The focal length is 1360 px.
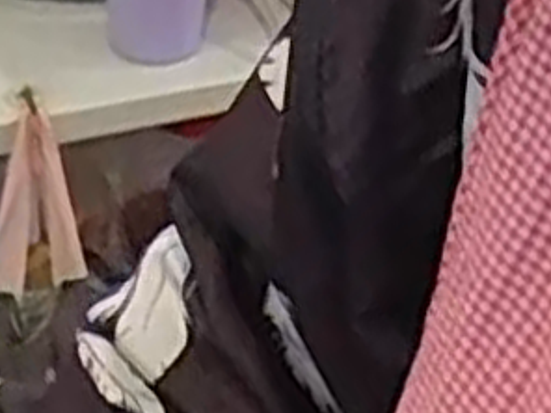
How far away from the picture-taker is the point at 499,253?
0.263 m

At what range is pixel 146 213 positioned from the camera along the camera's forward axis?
1422mm

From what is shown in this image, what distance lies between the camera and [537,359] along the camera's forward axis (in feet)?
0.839

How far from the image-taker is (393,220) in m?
0.314

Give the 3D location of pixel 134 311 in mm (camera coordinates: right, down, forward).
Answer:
(-46, 34, 442)

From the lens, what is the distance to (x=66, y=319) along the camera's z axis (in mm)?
988

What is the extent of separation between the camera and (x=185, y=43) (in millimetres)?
976

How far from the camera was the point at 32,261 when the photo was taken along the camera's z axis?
97.8 centimetres

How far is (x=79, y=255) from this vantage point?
98.7cm

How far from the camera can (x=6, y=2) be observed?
1027 millimetres

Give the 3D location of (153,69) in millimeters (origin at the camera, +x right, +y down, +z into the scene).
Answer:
(-88, -99, 978)

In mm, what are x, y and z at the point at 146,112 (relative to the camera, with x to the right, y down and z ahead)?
(-94, -68, 982)
